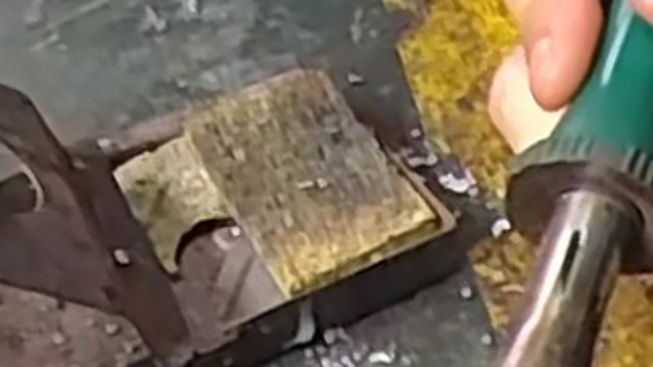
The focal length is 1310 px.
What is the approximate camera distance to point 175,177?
32.4 centimetres

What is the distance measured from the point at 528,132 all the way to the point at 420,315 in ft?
0.170

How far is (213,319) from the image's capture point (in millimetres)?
304

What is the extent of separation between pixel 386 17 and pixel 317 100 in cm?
7.2

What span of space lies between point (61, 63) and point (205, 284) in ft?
0.360

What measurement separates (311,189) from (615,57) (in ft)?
0.300

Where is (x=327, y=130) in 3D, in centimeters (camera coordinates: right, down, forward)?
(0.0, -1.3, 32.7)

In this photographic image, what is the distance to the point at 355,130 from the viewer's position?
328mm

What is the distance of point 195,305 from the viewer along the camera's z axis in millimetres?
306

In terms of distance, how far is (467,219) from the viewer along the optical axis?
33.3 cm

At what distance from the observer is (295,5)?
40.1cm

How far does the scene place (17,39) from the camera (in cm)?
39.6

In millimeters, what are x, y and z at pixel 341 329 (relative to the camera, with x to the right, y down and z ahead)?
(4, 34, 304)

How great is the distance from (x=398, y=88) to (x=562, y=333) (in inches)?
6.44

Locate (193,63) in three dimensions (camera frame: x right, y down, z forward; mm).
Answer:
(-38, -35, 383)

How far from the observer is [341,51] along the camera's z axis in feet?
1.256

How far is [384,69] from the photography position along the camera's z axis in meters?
0.379

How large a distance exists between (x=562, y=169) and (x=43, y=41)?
211mm
